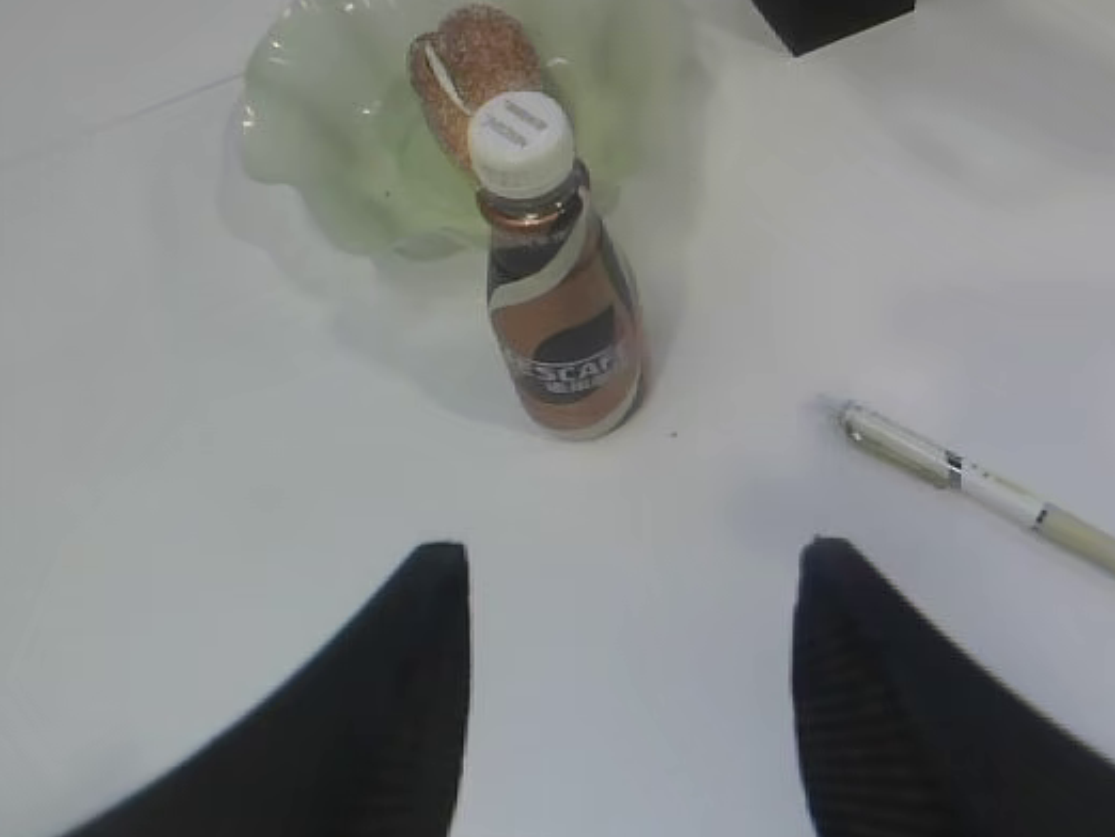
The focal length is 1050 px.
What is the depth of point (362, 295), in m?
0.494
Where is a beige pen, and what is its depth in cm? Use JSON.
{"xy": [872, 432], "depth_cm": 41.9}
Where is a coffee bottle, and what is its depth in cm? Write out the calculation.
Position in the image: (558, 289)
Edge pixels: (487, 281), (614, 249)
Size in pixels = sqrt((614 - 487)^2 + (281 - 249)^2) = 131 px
True size: about 4.5 cm
Distance = focal length * true size / size in pixels = 1050 * 4.5 / 131 = 36.1 cm
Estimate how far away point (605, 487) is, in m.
0.428
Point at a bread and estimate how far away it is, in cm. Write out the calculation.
Position in the image: (477, 58)
Edge pixels: (427, 123), (514, 20)
Size in pixels = sqrt((514 - 427)^2 + (123 - 20)^2) = 135 px
True size: about 6.4 cm
Distance = focal length * true size / size in pixels = 1050 * 6.4 / 135 = 49.8 cm
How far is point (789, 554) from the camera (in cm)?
40.5
